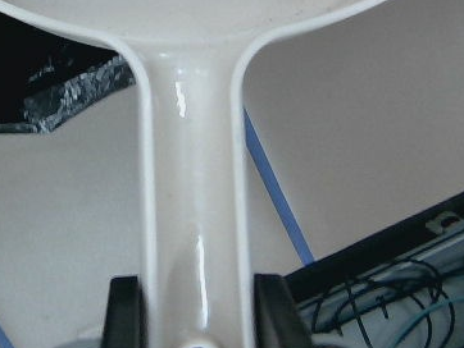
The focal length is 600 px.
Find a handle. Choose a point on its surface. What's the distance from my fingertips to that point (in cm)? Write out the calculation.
Where the fingertips would meet: at (195, 312), depth ≈ 16.0 cm
Handle: at (195, 271), depth ≈ 15.4 cm
Ahead = object depth − fingertip depth = 15.4 − 16.0 = -0.6 cm
Right of the fingertips ≈ 0.0 cm
Down from the fingertips ≈ -1.3 cm
Total distance = √(ahead² + right² + down²) = √((-0.6)² + 0.0² + (-1.3)²) = 1.4 cm
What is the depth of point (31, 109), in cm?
31.5
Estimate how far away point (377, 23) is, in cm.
43.3
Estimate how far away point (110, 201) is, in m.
0.452
